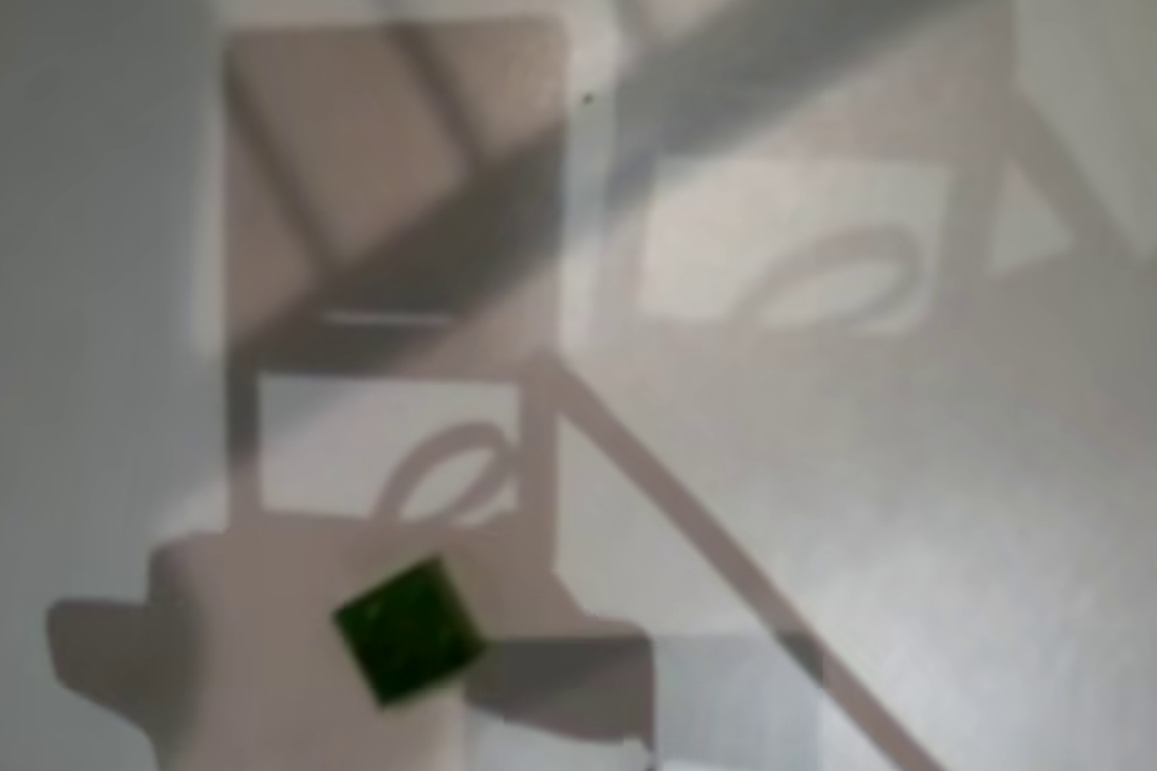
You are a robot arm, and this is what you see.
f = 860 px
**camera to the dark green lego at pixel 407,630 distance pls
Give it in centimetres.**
About 13.5 centimetres.

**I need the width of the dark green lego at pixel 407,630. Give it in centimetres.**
About 2.0 centimetres.

